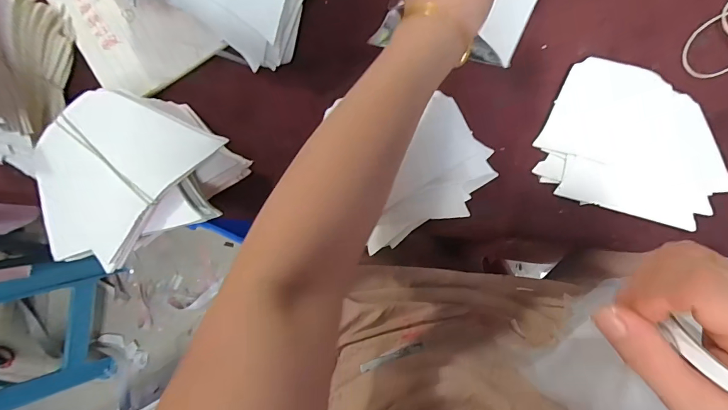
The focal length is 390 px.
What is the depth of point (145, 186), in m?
0.278
